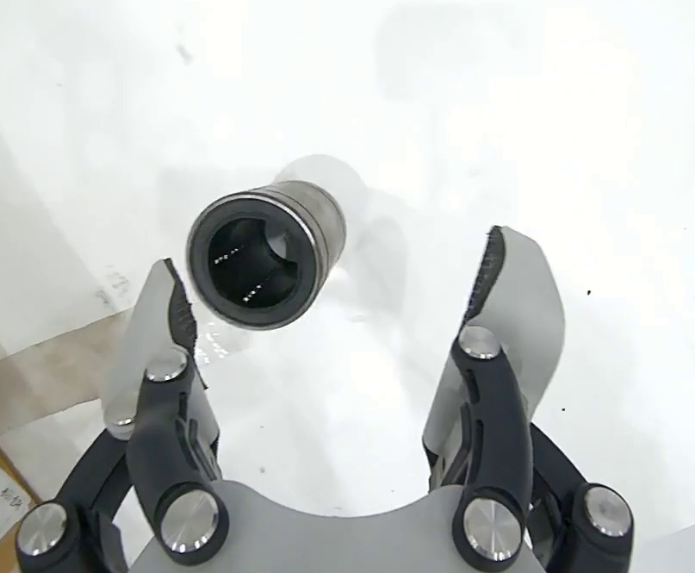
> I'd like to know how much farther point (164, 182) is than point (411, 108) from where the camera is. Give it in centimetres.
3.1 cm
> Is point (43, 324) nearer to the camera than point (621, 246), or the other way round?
point (621, 246)
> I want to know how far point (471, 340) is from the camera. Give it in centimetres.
8.5 cm
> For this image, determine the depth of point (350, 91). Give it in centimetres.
19.0 cm
